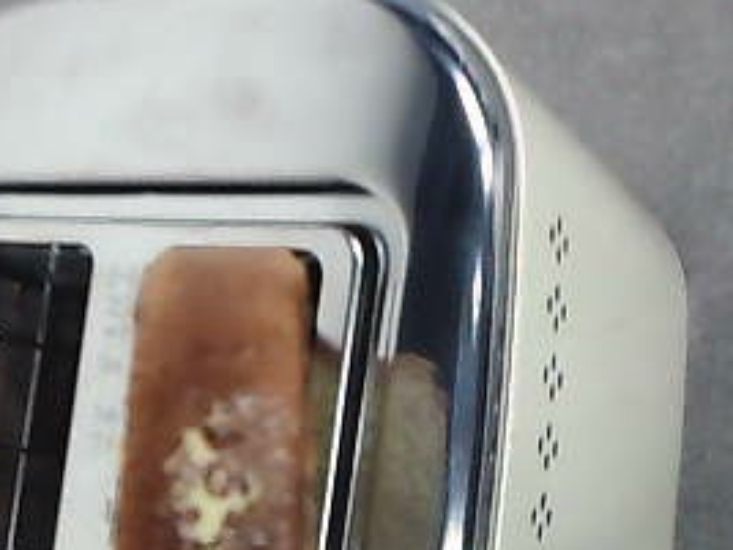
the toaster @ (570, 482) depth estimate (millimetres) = 255
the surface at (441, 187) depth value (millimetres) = 224
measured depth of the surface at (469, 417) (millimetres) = 216
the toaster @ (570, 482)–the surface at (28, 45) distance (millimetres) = 148
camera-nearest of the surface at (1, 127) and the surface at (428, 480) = surface at (428, 480)
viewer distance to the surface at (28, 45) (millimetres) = 271
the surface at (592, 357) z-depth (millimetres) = 268
